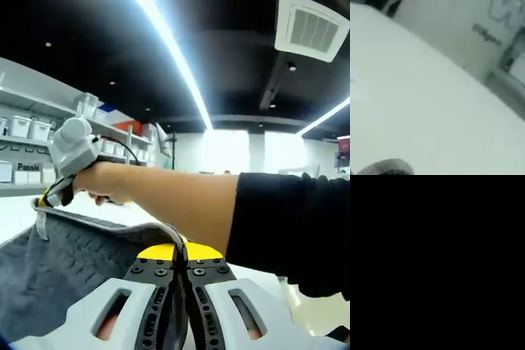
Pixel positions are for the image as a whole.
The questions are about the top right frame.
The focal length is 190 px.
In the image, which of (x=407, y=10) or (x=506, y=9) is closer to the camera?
(x=506, y=9)

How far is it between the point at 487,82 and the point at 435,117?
212.9 centimetres

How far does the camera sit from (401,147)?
10.94 inches

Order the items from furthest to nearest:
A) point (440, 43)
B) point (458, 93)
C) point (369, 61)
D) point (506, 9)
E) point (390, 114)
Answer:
point (440, 43), point (506, 9), point (458, 93), point (369, 61), point (390, 114)

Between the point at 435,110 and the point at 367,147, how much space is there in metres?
0.211

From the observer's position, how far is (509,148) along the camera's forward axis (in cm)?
47.3

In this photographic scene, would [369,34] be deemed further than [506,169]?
Yes

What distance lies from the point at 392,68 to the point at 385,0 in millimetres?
2444

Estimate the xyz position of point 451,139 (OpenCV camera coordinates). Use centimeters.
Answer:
(2.9, 10.3, 36.9)

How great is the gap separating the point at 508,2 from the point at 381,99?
2.399 m

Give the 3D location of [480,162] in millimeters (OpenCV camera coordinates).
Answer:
(92, 149, 355)

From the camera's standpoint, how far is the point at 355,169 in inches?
7.93

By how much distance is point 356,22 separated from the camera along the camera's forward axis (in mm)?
669

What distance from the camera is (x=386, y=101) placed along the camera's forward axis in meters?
0.357

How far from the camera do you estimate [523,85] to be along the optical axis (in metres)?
1.946

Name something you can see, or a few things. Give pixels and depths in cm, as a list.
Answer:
- white table (430, 117): 39.0 cm

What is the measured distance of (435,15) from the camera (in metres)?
2.597

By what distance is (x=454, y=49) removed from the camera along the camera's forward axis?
2.599 m
